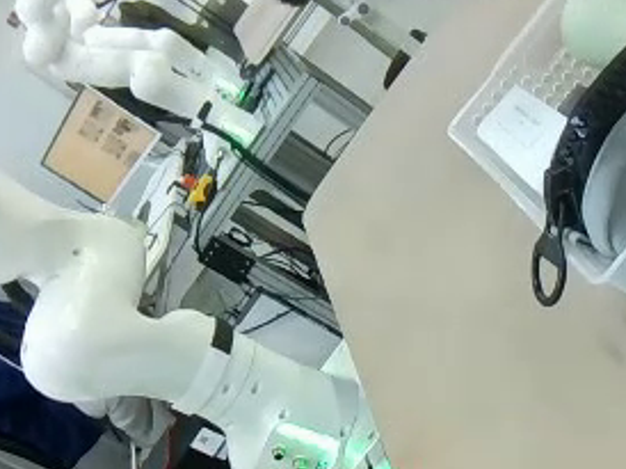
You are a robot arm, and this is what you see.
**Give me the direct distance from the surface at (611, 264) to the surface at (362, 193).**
0.658 m

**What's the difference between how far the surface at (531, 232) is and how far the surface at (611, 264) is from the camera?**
0.254 m

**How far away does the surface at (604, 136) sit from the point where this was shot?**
0.399 m

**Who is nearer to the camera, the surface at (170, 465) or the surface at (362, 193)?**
The surface at (362, 193)

